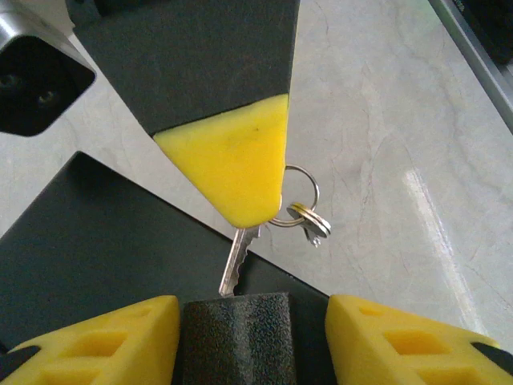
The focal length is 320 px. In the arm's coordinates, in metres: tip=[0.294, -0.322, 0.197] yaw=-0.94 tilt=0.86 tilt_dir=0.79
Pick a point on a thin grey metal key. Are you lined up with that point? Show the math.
Thin grey metal key: pixel (238, 261)
Where the gripper would land if lowered vertically: (254, 312)
Offset right in the image ≈ -0.005 m
Offset up in the image ≈ 0.015 m
Image right, in the arm's axes = (cos(yaw), sin(yaw)) = (cos(-0.94), sin(-0.94)) = (0.590, -0.808)
Image up, in the arm's axes = (-sin(yaw), cos(yaw)) = (0.808, 0.590)
Move = offset right · image right + offset up · image up = -0.005 · (0.590, -0.808) + 0.015 · (0.808, 0.590) = (0.009, 0.013) m
Target = tip + move = (0.294, -0.322) + (0.009, 0.013) = (0.303, -0.309) m
Length of the move = √(0.009² + 0.013²) = 0.016 m
Lined up (within 0.02 m)? 0.016 < 0.02, so yes
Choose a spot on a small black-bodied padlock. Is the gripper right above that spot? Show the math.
Small black-bodied padlock: pixel (234, 341)
Where the gripper would land if lowered vertically: (254, 312)
Offset right in the image ≈ -0.005 m
Offset up in the image ≈ -0.008 m
Image right, in the arm's axes = (cos(yaw), sin(yaw)) = (cos(-0.94), sin(-0.94)) = (0.590, -0.808)
Image up, in the arm's axes = (-sin(yaw), cos(yaw)) = (0.808, 0.590)
Move = offset right · image right + offset up · image up = -0.005 · (0.590, -0.808) + (-0.008) · (0.808, 0.590) = (-0.009, -0.001) m
Target = tip + move = (0.294, -0.322) + (-0.009, -0.001) = (0.285, -0.323) m
Length of the move = √((-0.009)² + (-0.001)²) = 0.009 m
Lined up (within 0.02 m)? 0.009 < 0.02, so yes
